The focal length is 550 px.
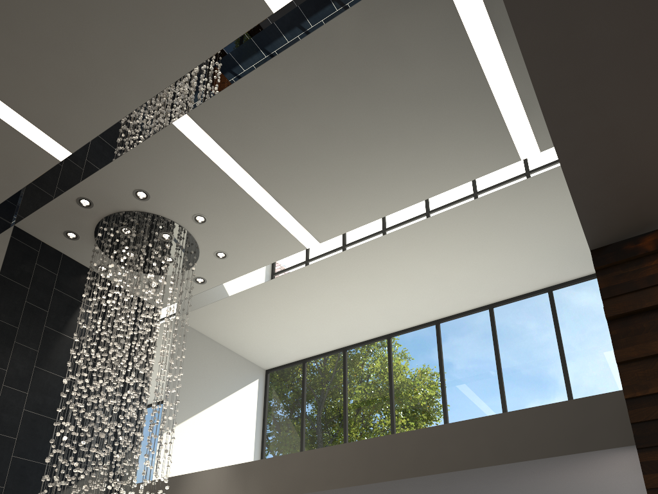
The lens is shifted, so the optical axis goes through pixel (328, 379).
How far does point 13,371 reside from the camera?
644 centimetres

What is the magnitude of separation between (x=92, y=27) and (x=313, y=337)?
557 cm

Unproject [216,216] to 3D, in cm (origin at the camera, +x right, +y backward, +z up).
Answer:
(-135, -669, 198)

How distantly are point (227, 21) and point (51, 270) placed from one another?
408 cm

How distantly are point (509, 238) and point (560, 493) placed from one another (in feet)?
10.5

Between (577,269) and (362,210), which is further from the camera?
(577,269)

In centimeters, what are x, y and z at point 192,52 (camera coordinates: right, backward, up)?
(-118, -480, 284)

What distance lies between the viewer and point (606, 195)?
78.0 inches

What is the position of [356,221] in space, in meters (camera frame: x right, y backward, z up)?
(0.34, -6.76, 1.93)

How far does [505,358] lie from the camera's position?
26.3 feet

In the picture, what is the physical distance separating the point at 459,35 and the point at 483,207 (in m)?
2.19

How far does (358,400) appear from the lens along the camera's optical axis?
30.2 feet

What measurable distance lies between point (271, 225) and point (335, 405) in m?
3.58

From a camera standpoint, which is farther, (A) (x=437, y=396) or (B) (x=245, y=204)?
(A) (x=437, y=396)

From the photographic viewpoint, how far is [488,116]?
5.37m

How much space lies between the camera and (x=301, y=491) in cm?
629

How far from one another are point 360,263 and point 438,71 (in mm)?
2883

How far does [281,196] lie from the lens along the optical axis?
20.9 feet

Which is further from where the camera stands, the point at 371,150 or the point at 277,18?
the point at 371,150

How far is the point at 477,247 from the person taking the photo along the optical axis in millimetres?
7204

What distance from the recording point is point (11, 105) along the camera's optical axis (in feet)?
17.4

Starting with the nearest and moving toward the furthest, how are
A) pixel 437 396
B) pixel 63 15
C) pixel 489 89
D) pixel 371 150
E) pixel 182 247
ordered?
pixel 63 15
pixel 489 89
pixel 371 150
pixel 182 247
pixel 437 396

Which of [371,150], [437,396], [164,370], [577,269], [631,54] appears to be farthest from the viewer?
[437,396]
